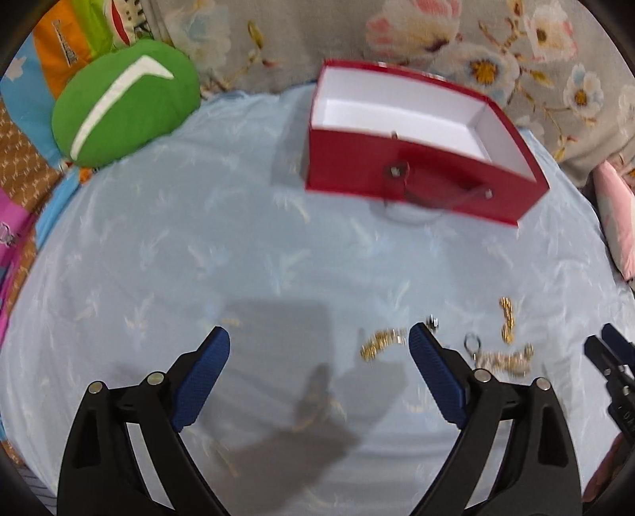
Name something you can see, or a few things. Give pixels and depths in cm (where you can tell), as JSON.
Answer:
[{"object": "blue sheet", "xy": [199, 246], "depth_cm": 23.6}, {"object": "silver ring", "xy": [472, 342]}, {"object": "gold bracelet", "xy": [510, 320]}, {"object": "green round cushion", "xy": [123, 103]}, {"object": "gold chain", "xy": [379, 342]}, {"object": "red box", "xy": [417, 179], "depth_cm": 25.1}]

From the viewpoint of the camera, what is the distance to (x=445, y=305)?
209 millimetres

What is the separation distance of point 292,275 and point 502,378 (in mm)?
231

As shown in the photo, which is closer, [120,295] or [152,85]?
[120,295]

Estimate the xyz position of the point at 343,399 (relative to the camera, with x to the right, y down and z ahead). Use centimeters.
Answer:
(2.0, 10.7, 16.1)

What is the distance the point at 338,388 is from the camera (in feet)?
0.546

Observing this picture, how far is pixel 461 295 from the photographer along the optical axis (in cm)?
21.5

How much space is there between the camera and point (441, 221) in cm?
27.4

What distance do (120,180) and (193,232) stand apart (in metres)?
0.240

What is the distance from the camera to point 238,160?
321 mm

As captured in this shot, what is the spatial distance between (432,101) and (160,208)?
1.609ft

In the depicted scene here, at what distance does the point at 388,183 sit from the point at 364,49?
33.5 cm

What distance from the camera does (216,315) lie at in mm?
195

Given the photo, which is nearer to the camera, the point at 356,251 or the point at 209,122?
the point at 356,251

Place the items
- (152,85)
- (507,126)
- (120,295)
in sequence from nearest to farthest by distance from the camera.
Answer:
(120,295) → (507,126) → (152,85)

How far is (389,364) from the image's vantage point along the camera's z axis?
17.8cm

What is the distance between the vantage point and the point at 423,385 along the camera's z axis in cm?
16.7

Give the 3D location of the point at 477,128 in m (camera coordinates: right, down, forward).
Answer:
(0.330, -0.268, 0.373)
